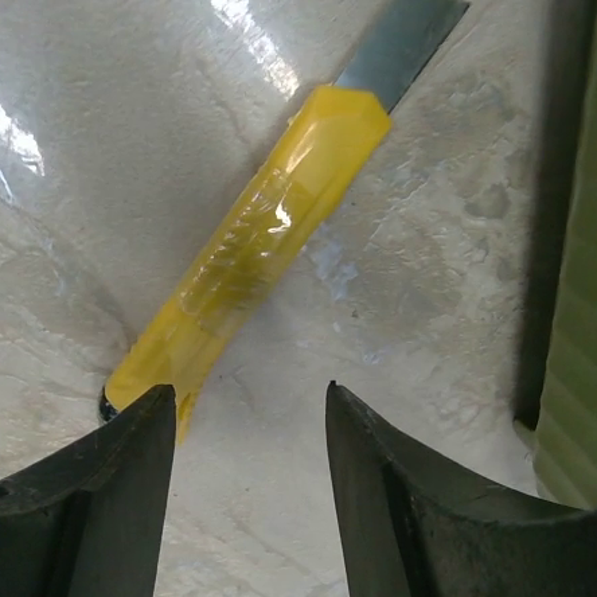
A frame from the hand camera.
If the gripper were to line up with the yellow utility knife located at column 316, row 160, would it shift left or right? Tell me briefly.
Going by the photo, right.
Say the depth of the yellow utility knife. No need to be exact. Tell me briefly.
It's 13 cm away.
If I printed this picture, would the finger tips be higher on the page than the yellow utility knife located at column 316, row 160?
No.
